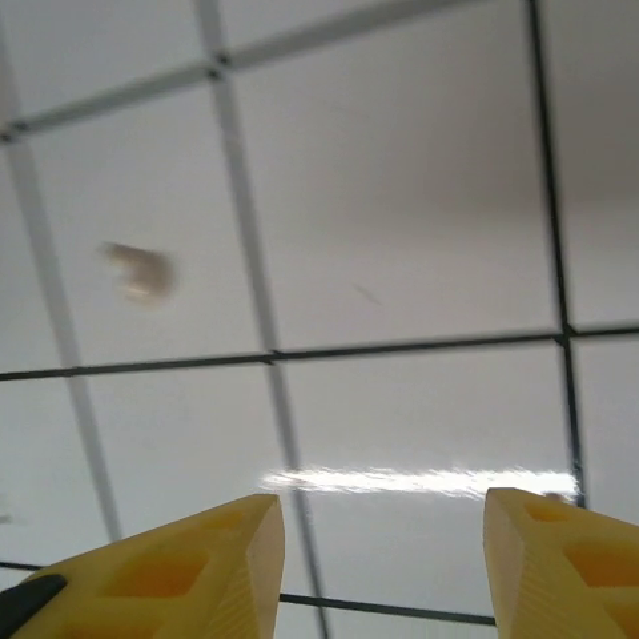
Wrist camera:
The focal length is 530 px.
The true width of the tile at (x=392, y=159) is 9.1 cm.
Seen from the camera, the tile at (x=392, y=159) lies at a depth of 16.1 cm.
